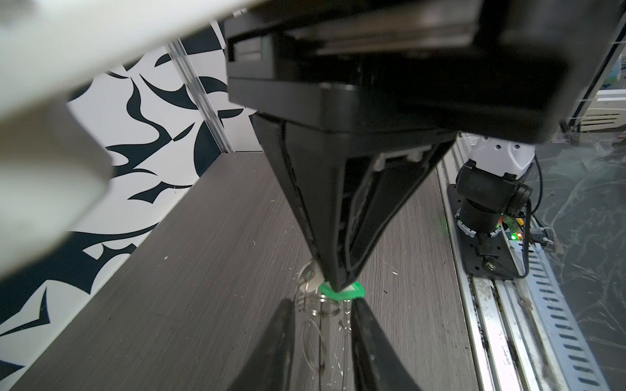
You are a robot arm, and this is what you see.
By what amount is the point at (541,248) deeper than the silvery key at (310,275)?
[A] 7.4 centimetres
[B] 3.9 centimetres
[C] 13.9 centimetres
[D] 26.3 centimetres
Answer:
[D] 26.3 centimetres
